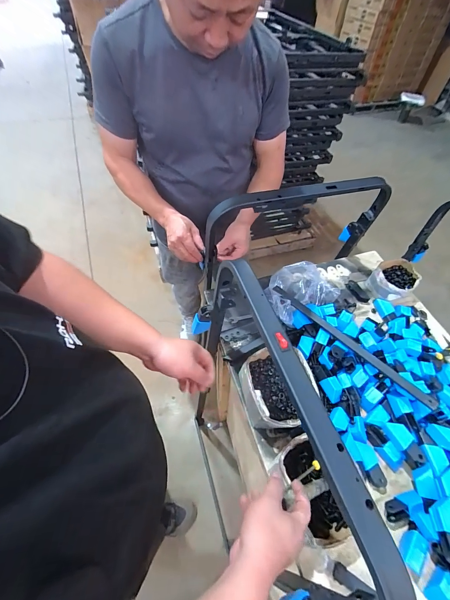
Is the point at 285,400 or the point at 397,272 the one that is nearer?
the point at 285,400

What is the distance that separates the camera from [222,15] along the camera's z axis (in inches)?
17.54

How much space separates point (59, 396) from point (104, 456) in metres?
0.07

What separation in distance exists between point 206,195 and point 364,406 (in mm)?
677

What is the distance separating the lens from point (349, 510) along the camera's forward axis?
0.859 ft

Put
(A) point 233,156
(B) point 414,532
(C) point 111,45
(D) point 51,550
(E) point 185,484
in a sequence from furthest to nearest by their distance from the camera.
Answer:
(E) point 185,484 > (A) point 233,156 > (C) point 111,45 > (B) point 414,532 > (D) point 51,550

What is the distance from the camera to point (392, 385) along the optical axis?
622mm

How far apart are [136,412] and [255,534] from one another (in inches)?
8.72

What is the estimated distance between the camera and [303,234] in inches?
81.41

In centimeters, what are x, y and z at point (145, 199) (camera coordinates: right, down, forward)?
(-21.2, -27.5, 74.3)

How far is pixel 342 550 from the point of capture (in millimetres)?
503

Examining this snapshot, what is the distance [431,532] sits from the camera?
475 mm

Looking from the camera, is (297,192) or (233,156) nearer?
(297,192)

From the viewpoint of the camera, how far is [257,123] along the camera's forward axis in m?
0.69

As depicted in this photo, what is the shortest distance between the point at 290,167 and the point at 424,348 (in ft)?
4.35

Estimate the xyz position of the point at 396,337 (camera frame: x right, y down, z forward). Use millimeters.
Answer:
(462, 99, 716)

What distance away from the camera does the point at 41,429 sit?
9.02 inches

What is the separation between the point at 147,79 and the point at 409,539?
3.468 ft

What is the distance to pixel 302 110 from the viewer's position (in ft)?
4.49

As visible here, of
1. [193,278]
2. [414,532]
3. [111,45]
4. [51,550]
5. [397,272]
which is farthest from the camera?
[193,278]

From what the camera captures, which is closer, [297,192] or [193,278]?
[297,192]

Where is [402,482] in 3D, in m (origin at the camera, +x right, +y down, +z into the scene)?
(0.372, 0.381, 0.564)

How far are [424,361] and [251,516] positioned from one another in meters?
0.59
